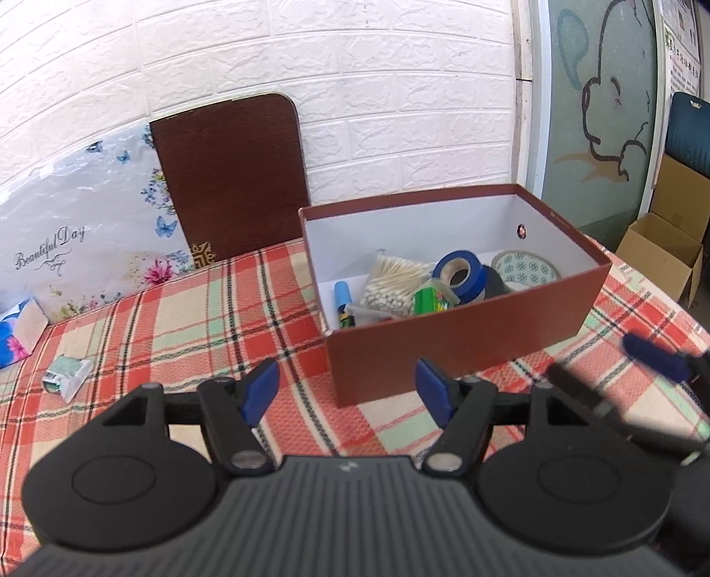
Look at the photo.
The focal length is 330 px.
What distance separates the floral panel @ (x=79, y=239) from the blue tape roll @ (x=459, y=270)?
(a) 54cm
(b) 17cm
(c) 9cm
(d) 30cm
(a)
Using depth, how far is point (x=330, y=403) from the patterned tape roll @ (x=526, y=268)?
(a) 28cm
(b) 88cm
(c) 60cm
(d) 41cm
(a)
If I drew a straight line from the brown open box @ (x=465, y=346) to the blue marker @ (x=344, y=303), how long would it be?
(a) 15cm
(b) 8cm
(a)
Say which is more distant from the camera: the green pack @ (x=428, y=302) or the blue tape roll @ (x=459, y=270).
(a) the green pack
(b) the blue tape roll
(b)
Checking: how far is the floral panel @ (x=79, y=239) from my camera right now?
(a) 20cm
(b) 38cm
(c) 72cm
(b)
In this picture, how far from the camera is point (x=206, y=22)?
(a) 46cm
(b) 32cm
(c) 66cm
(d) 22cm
(b)
